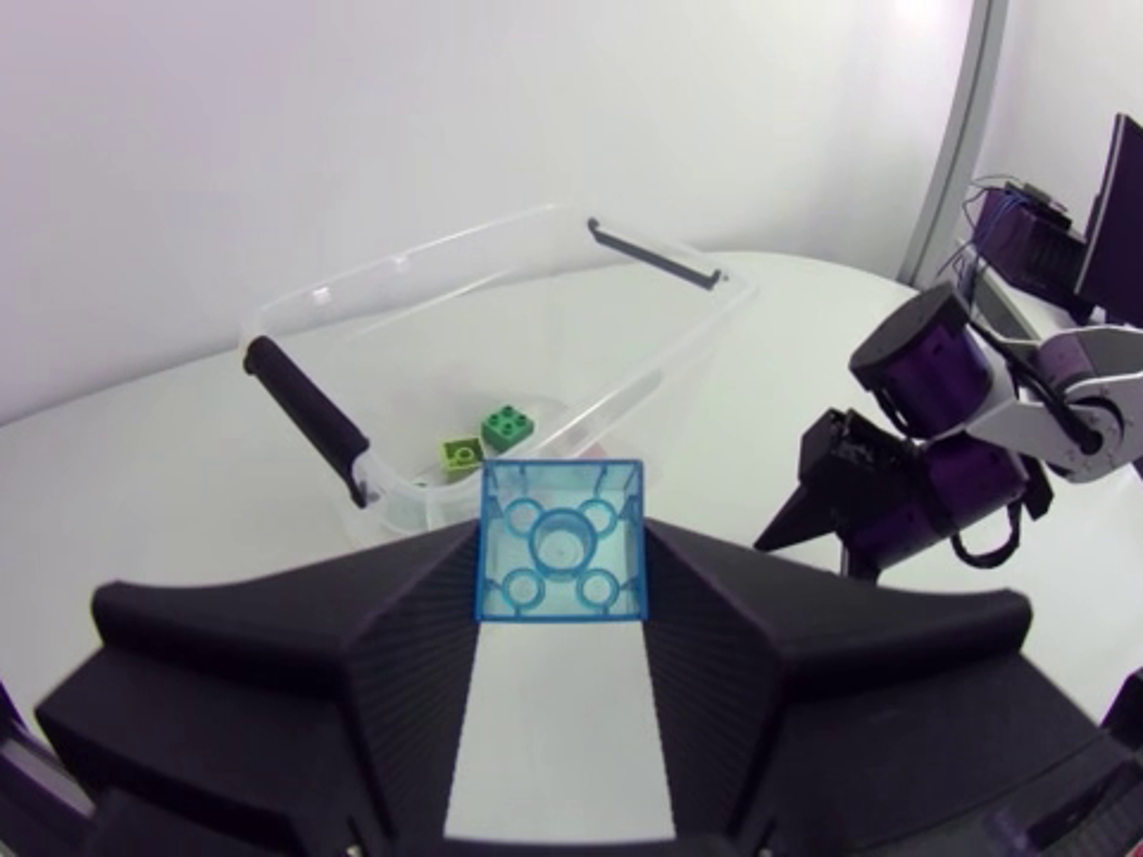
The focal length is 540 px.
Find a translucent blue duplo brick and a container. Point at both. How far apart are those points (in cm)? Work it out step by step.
Translucent blue duplo brick: at (560, 548), depth ≈ 10.1 cm
Container: at (548, 317), depth ≈ 46.2 cm
Offset in the image plane ≈ 9.2 cm
Depth offset = 46.2 − 10.1 = 36.1 cm
Total distance = √(offset in the image plane² + depth offset²) = √(9.2² + 36.1²) = 37.3 cm
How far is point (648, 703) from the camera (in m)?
0.28
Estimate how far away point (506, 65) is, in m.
0.52
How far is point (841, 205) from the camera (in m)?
0.98
